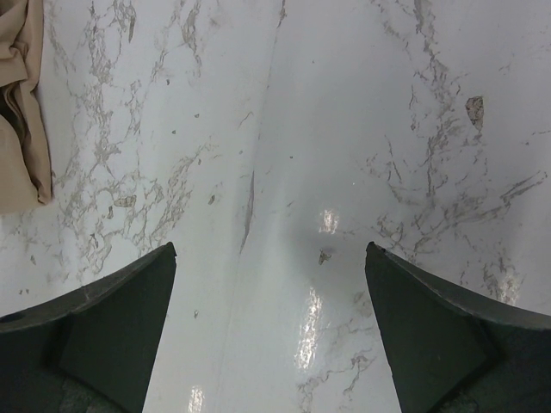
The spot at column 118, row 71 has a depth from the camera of 27.0 cm.
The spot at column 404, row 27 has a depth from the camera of 16.6 cm.
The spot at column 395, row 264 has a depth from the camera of 11.6 cm.
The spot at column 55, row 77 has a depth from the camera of 31.3 cm.
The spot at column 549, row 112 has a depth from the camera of 13.9 cm.
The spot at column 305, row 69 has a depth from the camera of 19.1 cm.
